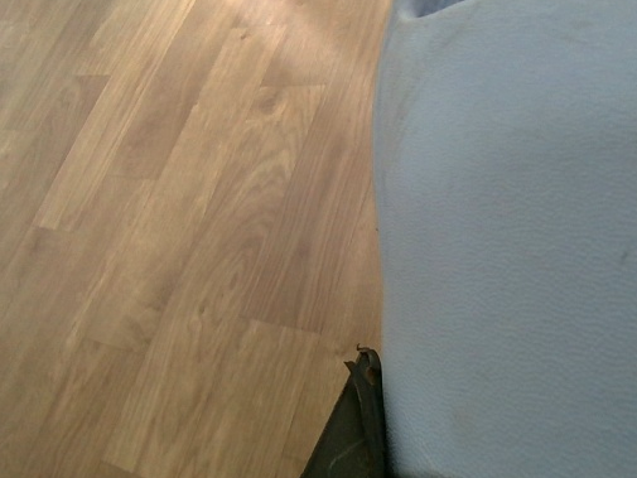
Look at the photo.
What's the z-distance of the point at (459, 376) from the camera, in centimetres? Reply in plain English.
It's roughly 6.6 centimeters from the lens.
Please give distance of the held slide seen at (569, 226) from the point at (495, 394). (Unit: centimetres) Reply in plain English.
I get 2.3 centimeters.
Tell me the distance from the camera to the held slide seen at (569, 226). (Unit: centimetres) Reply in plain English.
It's about 6.1 centimeters away.
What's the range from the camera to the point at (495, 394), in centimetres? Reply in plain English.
6.3 centimeters, roughly.
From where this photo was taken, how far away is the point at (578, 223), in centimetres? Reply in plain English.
It's roughly 6.1 centimeters from the lens.
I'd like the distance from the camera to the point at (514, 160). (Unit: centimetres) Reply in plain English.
Close to 6.6 centimeters.
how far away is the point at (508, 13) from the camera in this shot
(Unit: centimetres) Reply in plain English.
7.6 centimeters from the camera.
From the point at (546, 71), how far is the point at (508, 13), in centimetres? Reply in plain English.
About 1.4 centimeters apart.
